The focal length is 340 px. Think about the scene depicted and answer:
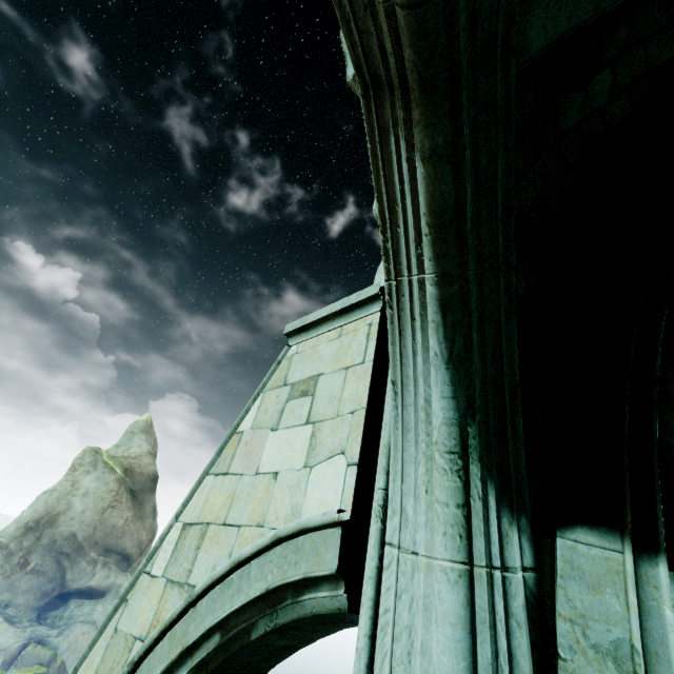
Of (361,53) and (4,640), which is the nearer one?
(361,53)

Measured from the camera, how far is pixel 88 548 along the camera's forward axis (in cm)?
3297

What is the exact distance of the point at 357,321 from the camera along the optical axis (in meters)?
3.14

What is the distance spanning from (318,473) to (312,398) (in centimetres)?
70

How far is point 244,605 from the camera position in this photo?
207 centimetres

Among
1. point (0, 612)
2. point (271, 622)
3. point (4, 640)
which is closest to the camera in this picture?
point (271, 622)

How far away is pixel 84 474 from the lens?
36656 millimetres

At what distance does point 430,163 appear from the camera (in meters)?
1.24

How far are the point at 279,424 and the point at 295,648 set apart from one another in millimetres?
1518

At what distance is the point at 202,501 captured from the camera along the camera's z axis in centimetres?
310

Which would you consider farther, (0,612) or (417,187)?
(0,612)

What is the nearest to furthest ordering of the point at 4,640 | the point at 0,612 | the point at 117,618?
1. the point at 117,618
2. the point at 4,640
3. the point at 0,612

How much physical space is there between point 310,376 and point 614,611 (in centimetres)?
239

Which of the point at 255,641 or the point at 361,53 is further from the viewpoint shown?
the point at 255,641

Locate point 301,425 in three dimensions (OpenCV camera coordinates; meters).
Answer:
(-0.29, 0.74, 2.79)

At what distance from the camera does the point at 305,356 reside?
339 centimetres

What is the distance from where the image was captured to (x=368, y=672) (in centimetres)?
129

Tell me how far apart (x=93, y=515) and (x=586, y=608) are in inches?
1787

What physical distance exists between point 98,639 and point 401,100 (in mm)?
4518

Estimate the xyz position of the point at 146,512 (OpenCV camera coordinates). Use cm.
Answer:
(-2186, 2016, 3875)

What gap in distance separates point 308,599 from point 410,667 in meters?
0.96

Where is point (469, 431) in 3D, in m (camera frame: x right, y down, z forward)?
(0.54, 0.38, 1.38)

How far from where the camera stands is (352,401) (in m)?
2.56
